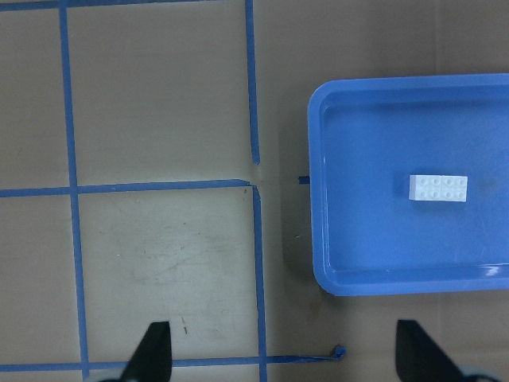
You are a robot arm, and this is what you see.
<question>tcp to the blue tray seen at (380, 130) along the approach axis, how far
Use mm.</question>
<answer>333</answer>
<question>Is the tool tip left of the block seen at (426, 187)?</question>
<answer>Yes</answer>
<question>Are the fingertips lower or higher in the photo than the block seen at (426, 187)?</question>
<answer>Lower</answer>
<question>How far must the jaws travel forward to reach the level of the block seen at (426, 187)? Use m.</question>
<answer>0.309</answer>
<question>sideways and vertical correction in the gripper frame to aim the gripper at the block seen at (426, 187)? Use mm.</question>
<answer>right: 198; up: 29</answer>
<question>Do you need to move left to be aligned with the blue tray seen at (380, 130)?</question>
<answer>No</answer>
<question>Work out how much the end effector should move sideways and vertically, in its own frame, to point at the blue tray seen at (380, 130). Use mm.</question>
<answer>right: 146; up: 101</answer>
